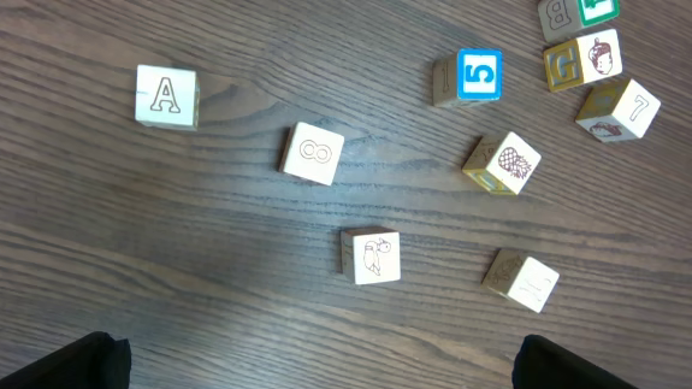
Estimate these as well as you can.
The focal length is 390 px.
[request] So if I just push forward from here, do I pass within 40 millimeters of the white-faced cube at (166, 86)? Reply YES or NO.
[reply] NO
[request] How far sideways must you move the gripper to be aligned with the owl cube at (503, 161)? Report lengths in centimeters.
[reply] Estimate: 12.6 centimeters right.
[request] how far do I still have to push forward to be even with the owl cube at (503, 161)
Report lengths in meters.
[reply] It's 0.170 meters.
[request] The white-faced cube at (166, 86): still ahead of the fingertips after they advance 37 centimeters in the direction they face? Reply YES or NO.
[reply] NO
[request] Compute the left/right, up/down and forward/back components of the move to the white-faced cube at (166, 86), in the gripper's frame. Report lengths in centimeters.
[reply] It's 7.6 centimeters left, 4.4 centimeters up and 14.7 centimeters forward.
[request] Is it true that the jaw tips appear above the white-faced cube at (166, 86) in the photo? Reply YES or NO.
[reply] NO.
